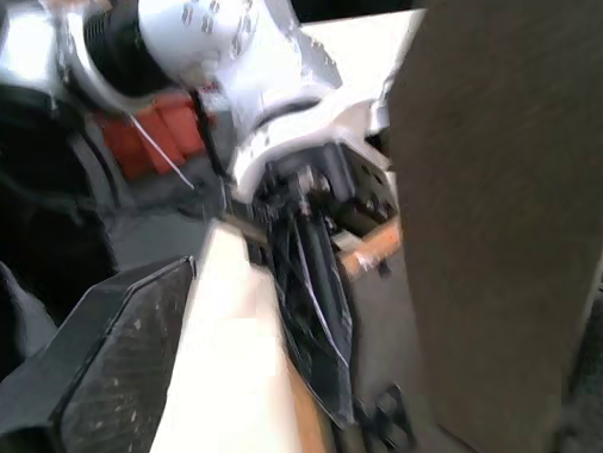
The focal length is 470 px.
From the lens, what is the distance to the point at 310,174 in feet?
0.613

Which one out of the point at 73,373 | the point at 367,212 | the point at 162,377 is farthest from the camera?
the point at 367,212

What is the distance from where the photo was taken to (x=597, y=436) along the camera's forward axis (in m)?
0.074

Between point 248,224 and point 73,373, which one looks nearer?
point 73,373

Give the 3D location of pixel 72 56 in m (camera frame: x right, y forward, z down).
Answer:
(-0.133, 0.277, -0.099)

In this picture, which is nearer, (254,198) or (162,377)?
(162,377)

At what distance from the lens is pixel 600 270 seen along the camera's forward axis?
0.071 meters

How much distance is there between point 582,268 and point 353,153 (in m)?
0.131

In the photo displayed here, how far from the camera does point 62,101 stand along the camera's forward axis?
28.7 centimetres

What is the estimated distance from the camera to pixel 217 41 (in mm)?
245

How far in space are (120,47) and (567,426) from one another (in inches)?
10.84

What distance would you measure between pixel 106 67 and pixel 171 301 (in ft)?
0.759

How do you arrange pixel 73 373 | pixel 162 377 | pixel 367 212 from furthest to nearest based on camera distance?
pixel 367 212, pixel 162 377, pixel 73 373

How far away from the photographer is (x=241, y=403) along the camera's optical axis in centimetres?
22.7

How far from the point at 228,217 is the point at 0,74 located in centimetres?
19.6

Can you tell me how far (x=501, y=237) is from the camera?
7.7 cm

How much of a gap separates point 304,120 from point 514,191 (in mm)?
142

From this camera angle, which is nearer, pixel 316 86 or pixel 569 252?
pixel 569 252

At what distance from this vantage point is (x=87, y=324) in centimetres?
6.7

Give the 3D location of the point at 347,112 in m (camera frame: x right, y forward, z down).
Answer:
(0.020, 0.205, -0.050)

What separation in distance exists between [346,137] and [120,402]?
152 mm

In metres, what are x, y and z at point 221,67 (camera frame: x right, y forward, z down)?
(-0.042, 0.251, -0.085)

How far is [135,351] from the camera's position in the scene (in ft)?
0.239
